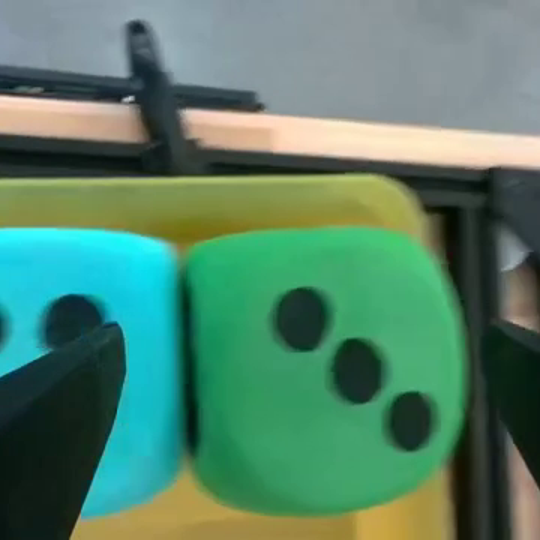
> Is the strip of image to the left of the yellow tray near (185, 210) wider than the strip to its right?
no
> Which side of centre, left or right, is the only one the part of the yellow tray near (185, 210) is absent from?
right
